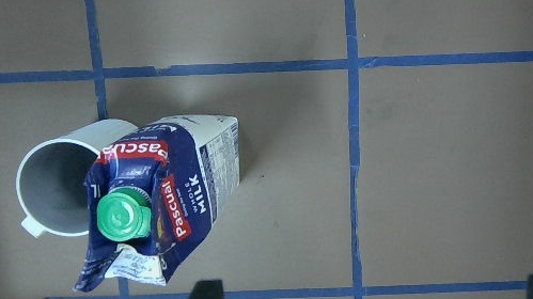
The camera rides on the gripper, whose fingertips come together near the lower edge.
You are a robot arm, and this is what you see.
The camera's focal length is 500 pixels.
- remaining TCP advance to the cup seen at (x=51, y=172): 28cm.
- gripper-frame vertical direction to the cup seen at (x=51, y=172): Down.
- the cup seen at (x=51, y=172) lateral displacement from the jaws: Left: 26cm.
